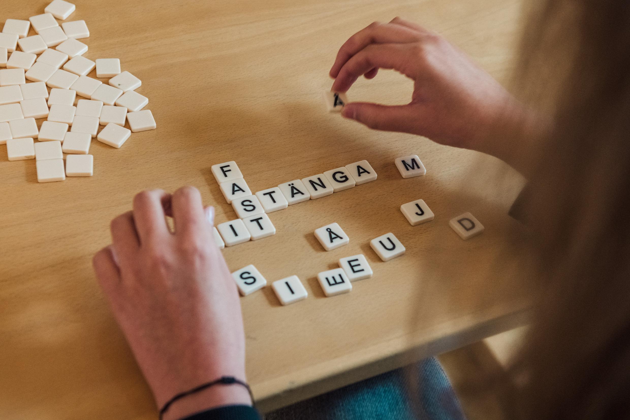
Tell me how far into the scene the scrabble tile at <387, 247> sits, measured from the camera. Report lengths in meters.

0.476 meters.

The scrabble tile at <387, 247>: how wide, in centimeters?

1.7 centimeters.

